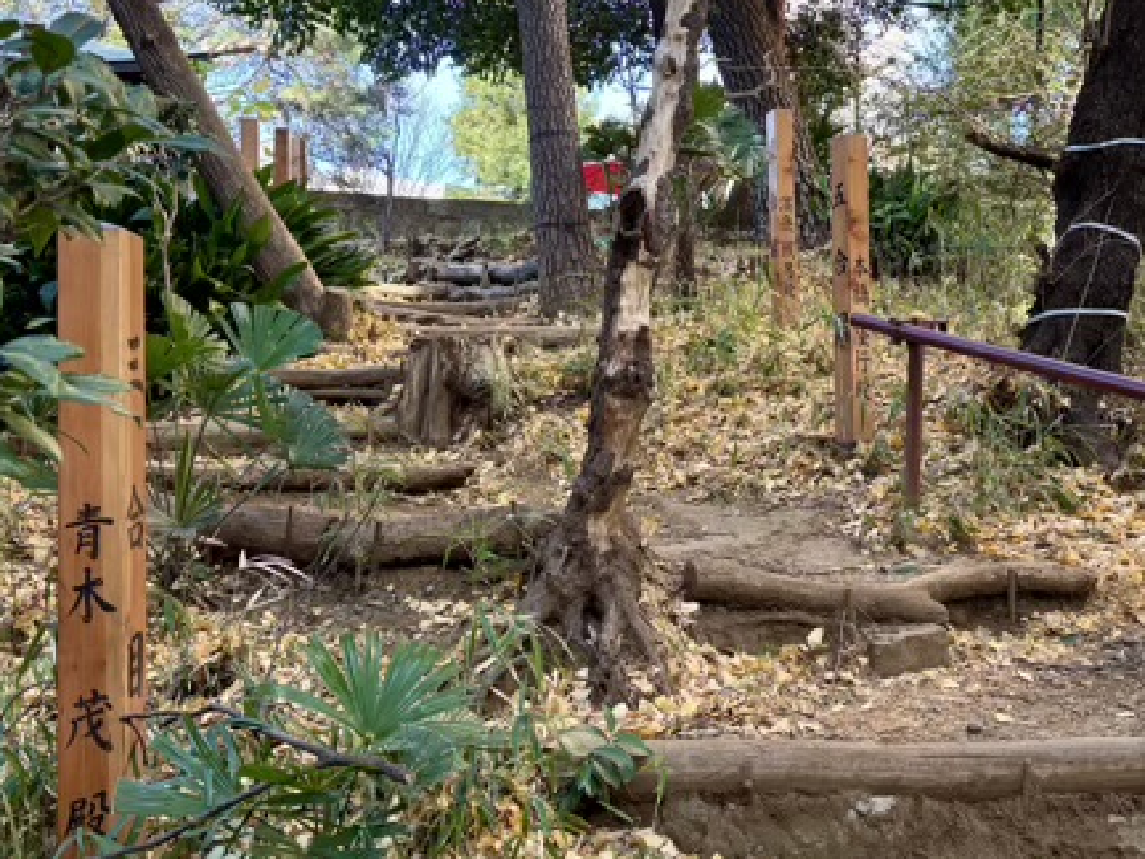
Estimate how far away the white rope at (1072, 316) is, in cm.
567.6
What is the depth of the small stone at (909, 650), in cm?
402.5
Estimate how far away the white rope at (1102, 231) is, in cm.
564.6
